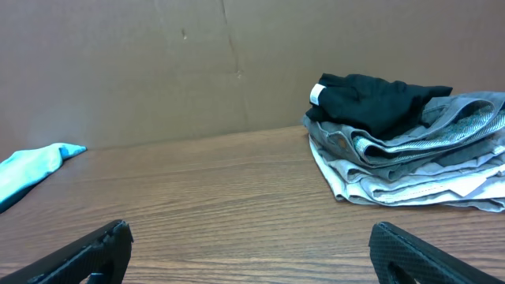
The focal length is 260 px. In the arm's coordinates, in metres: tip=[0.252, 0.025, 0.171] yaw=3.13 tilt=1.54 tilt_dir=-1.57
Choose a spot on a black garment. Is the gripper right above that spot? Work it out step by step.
Black garment: pixel (374, 105)
Going straight down, the gripper lands: below the image
Error right in the image ~ 0.167 m
Error up in the image ~ 0.288 m
Image right, in the arm's axes = (cos(yaw), sin(yaw)) = (cos(3.13), sin(3.13)) = (-1.000, 0.012)
Image up, in the arm's axes = (-sin(yaw), cos(yaw)) = (-0.012, -1.000)
Move = error right * image right + error up * image up = 0.167 * (-1.000, 0.012) + 0.288 * (-0.012, -1.000) = (-0.170, -0.286) m
New position = tip + move = (0.252, 0.025) + (-0.170, -0.286) = (0.082, -0.261) m
Length of the move = sqrt((-0.170)**2 + (-0.286)**2) = 0.333 m
Lined up (within 0.02 m)? 0.333 >= 0.02, so no
